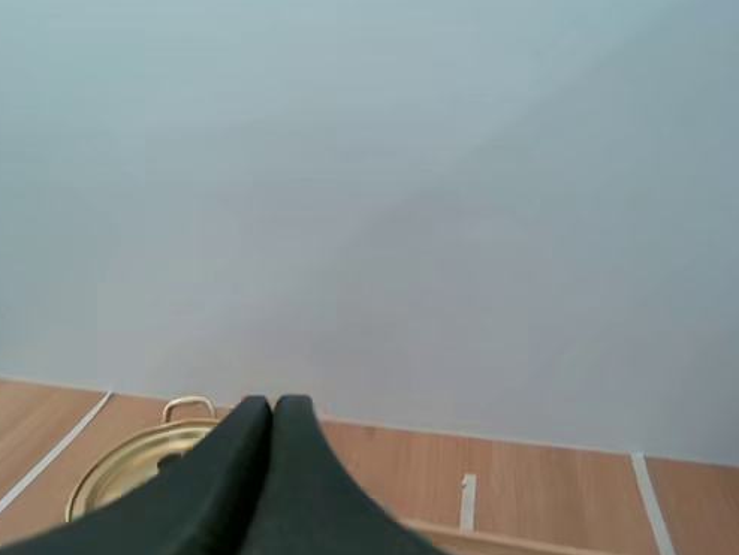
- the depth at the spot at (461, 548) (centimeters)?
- 44.8 centimeters.
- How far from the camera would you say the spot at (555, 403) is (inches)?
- 21.3 inches.
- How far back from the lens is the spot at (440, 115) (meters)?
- 0.450 meters.
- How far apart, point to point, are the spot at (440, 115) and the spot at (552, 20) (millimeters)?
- 102 millimeters.
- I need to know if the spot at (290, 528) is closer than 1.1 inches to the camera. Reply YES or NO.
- NO.
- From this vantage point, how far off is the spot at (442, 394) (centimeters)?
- 55.7 centimeters.
